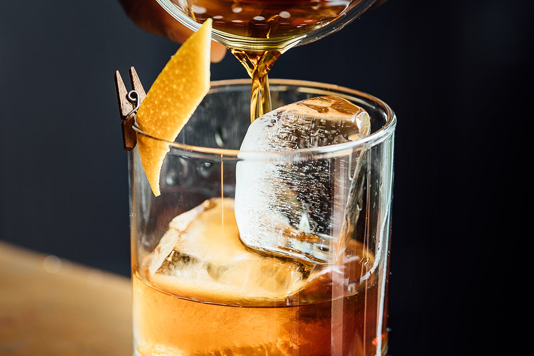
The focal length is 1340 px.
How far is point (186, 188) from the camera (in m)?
0.42
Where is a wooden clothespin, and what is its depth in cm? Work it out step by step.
Location: (129, 106)
Endpoints: (128, 151), (131, 67)
Apparent size = √((131 - 128)² + (151 - 67)²) = 84 px
Actual size ≈ 2.6 cm
Distance from the camera = focal length × actual size / apparent size = 1340 × 2.6 / 84 = 41.5 cm
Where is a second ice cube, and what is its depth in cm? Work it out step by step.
Location: (302, 180)
Endpoints: (280, 254), (323, 96)
Apparent size = √((323 - 280)² + (254 - 96)²) = 164 px
Actual size ≈ 4.9 cm
Distance from the camera = focal length × actual size / apparent size = 1340 × 4.9 / 164 = 40.0 cm
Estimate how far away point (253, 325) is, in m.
0.40
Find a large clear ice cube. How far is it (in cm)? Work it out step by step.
Location: (219, 260)
Endpoints: (160, 240), (302, 286)
Apparent size = √((302 - 160)² + (286 - 240)²) = 149 px
Actual size ≈ 4.6 cm
Distance from the camera = focal length × actual size / apparent size = 1340 × 4.6 / 149 = 41.4 cm
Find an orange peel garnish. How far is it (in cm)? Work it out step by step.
Location: (174, 100)
Endpoints: (148, 182), (209, 19)
Apparent size = √((209 - 148)² + (182 - 19)²) = 174 px
Actual size ≈ 5.3 cm
Distance from the camera = focal length × actual size / apparent size = 1340 × 5.3 / 174 = 40.8 cm
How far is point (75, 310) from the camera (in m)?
0.55
